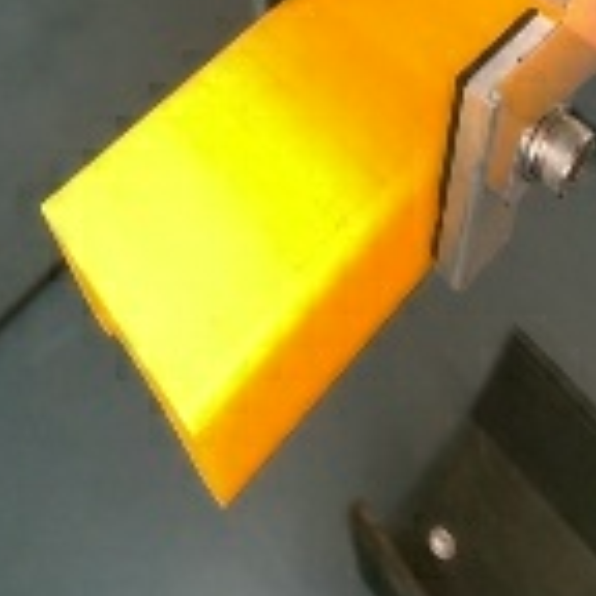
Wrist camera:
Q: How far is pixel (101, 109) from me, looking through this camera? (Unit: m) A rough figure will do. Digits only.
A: 0.37
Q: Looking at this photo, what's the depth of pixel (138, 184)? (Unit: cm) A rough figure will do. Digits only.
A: 12
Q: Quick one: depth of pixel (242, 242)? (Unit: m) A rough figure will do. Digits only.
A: 0.12
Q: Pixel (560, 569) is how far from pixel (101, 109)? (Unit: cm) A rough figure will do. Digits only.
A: 30
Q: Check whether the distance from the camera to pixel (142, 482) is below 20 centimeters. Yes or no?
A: No
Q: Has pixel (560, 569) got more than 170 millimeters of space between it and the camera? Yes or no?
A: Yes
